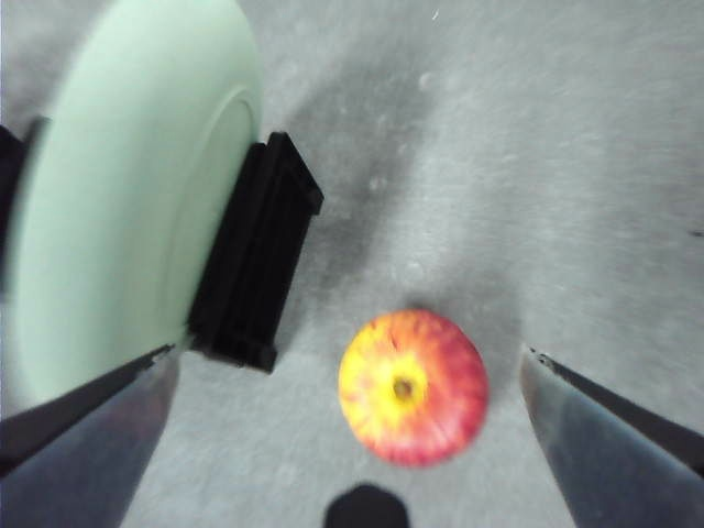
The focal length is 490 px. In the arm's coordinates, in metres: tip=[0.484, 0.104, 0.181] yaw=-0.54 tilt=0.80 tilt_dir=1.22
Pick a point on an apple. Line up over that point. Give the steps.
Apple: pixel (411, 382)
Where the gripper would land: (398, 406)
Error right in the image ≈ 0.007 m
Error up in the image ≈ 0.010 m
Image right, in the arm's axes = (cos(yaw), sin(yaw)) = (cos(-0.54), sin(-0.54)) = (0.858, -0.514)
Image up, in the arm's axes = (-sin(yaw), cos(yaw)) = (0.514, 0.858)
Move = error right · image right + error up · image up = 0.007 · (0.858, -0.514) + 0.010 · (0.514, 0.858) = (0.011, 0.005) m
Goal = tip + move = (0.484, 0.104) + (0.011, 0.005) = (0.495, 0.109) m
Length of the move = √(0.011² + 0.005²) = 0.012 m
Lined up already (within 0.02 m)? 0.012 < 0.02, so yes
